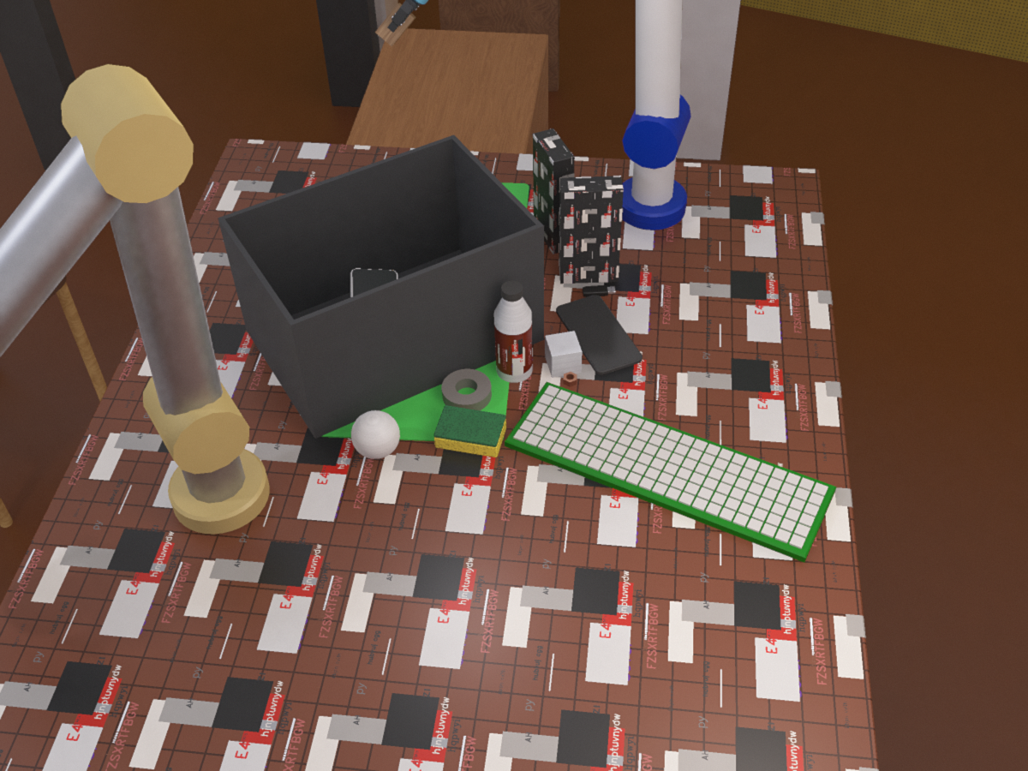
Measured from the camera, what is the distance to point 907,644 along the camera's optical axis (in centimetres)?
245.9

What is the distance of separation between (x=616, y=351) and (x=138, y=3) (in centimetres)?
336.3

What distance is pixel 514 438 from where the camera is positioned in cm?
163.9

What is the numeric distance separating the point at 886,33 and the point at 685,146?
1.067 meters

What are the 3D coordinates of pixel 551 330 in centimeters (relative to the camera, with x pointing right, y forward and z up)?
(5.7, 181.0, 8.5)

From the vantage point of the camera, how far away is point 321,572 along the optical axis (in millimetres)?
1508

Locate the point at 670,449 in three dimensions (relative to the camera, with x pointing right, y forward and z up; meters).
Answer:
(0.215, 1.617, -0.088)

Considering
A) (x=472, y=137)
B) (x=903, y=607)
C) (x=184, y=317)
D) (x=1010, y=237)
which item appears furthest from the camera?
(x=1010, y=237)

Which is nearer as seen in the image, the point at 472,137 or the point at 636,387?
the point at 636,387

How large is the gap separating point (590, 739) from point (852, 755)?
0.294 metres

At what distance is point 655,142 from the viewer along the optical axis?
185.3 centimetres

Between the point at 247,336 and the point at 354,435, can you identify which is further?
the point at 247,336

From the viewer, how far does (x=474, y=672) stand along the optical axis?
140.5cm

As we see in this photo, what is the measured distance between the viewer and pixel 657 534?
5.047 ft

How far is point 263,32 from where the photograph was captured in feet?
13.908

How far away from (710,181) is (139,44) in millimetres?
2851

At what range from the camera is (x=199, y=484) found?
4.986ft
